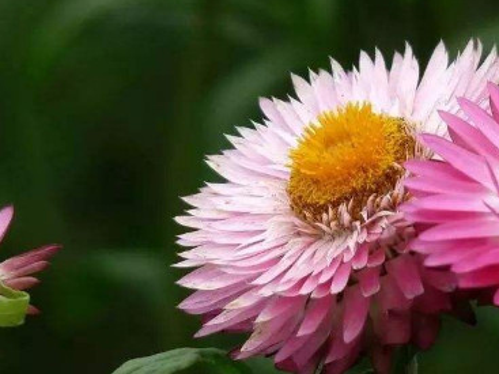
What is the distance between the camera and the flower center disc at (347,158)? About 31.6 cm
